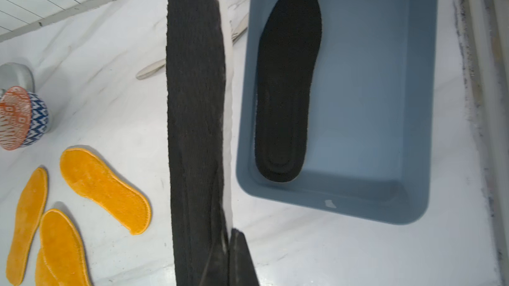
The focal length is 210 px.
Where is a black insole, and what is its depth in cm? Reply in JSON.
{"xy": [291, 36], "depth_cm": 27.6}
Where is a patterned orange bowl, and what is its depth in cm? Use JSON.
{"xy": [21, 104], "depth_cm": 44.4}
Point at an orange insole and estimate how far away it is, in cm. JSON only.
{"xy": [88, 175], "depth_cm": 38.8}
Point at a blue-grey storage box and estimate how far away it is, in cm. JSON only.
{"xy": [364, 176], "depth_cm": 24.3}
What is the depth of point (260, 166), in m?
0.28
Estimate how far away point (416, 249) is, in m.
0.22
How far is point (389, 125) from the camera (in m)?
0.24
